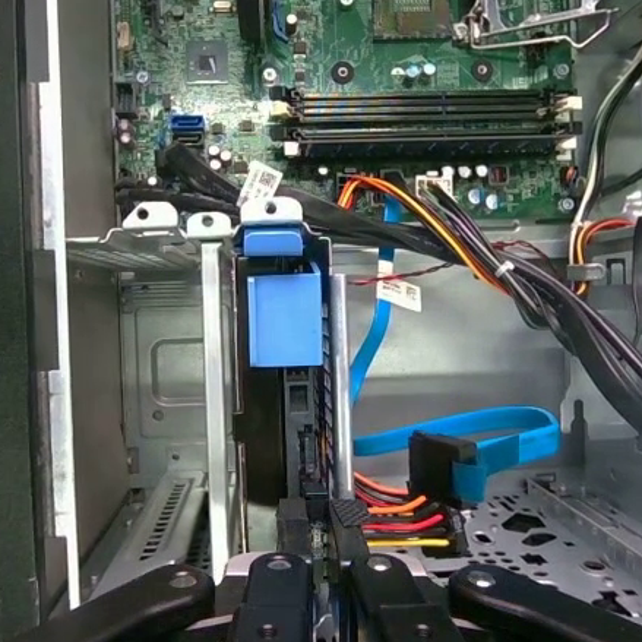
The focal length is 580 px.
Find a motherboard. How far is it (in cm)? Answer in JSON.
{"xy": [316, 62], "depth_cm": 30.7}
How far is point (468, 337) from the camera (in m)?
0.329
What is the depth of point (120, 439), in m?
0.297
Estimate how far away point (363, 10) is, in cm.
30.8
